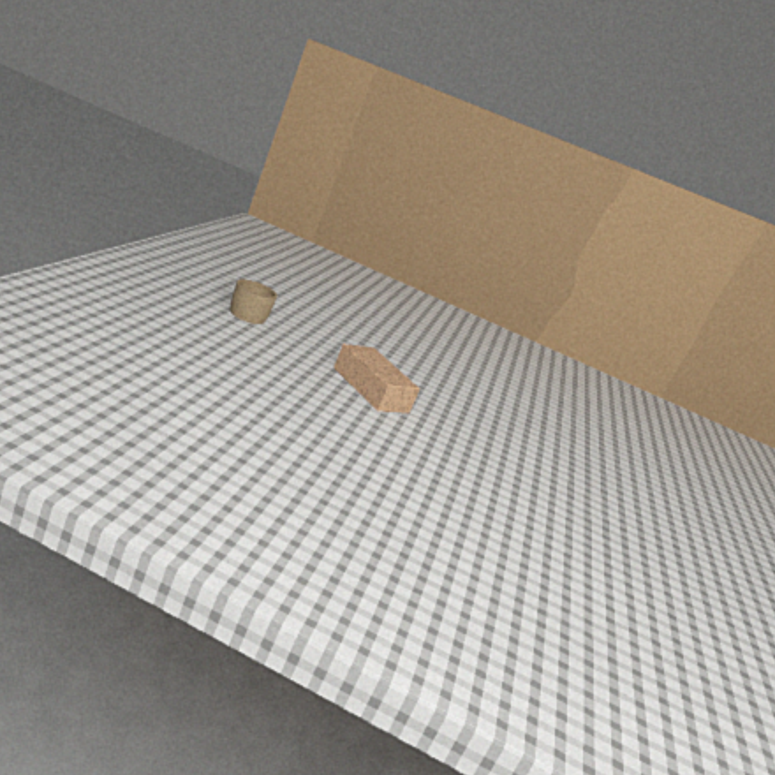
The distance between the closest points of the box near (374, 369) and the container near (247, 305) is 9cm.
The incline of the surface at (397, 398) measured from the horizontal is 90 deg.
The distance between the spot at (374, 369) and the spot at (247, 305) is 15cm.
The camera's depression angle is 20 deg.
